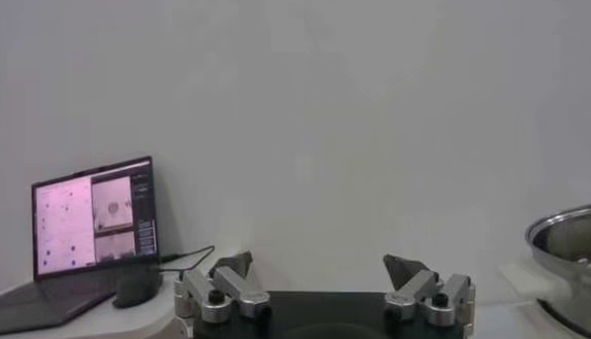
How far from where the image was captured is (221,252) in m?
0.76

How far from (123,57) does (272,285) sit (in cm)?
66.4

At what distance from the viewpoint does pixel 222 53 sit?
2.568ft

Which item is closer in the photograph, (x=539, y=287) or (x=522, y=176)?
(x=539, y=287)

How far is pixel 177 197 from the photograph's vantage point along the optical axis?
834mm

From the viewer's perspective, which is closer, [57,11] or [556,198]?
[556,198]

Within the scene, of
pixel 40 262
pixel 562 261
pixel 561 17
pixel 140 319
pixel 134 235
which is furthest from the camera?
pixel 40 262

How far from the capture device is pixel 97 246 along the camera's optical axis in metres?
0.82

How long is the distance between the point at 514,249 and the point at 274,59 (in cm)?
62.9

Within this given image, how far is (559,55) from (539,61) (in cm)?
3.3

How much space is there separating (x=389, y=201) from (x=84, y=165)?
2.561 ft

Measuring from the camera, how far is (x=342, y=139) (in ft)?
2.37

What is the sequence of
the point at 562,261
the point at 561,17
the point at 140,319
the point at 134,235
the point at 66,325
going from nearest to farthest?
the point at 562,261
the point at 140,319
the point at 66,325
the point at 561,17
the point at 134,235

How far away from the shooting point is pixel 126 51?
0.85m

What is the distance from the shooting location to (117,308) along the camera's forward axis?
54.9 cm

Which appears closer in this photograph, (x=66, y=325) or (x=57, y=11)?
(x=66, y=325)

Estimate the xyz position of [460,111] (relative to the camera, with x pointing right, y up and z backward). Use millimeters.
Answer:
(325, 113, -658)

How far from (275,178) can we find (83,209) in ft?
1.64

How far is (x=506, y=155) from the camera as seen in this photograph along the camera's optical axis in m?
0.64

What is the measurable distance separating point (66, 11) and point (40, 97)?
0.23m

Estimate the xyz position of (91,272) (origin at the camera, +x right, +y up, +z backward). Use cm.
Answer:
(-48.1, -24.3, -80.4)

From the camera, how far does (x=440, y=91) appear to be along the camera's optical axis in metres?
0.67

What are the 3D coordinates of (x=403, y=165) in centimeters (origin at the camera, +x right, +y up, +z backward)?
(22.3, 0.8, -69.2)
